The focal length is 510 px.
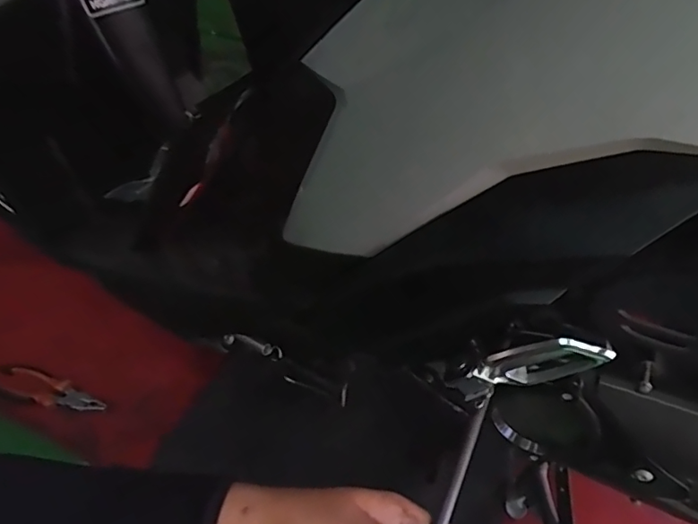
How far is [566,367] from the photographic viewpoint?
1.145ft

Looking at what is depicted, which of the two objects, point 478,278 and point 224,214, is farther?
point 224,214

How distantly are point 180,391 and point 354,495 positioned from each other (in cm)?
57.1

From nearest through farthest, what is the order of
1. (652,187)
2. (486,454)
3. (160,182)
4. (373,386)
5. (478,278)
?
1. (652,187)
2. (478,278)
3. (160,182)
4. (486,454)
5. (373,386)

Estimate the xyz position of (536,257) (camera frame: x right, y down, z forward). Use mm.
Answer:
(130, -3, 347)

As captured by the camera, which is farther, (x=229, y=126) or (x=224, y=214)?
(x=224, y=214)

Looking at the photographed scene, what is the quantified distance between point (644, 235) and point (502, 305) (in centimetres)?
10.8

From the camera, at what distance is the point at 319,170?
0.430 m

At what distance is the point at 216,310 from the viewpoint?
59.1 centimetres

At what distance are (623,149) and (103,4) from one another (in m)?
0.587

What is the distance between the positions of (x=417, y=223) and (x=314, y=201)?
0.104 m

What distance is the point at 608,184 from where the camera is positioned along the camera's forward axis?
310 millimetres

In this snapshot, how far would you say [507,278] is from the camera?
36.3 cm

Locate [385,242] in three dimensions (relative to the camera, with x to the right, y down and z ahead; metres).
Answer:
(0.031, -0.016, 0.427)

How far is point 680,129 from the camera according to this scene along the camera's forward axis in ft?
0.883

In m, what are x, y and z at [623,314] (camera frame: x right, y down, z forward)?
(0.218, 0.042, 0.393)

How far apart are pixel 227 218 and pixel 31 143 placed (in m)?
0.250

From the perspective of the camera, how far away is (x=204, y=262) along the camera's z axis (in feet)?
2.154

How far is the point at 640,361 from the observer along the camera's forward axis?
1.344 ft

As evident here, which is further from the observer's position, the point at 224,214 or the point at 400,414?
the point at 400,414

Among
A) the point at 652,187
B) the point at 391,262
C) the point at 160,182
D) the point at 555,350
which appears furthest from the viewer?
the point at 160,182

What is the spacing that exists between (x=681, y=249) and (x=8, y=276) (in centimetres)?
101.9

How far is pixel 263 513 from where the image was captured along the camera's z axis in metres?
0.318
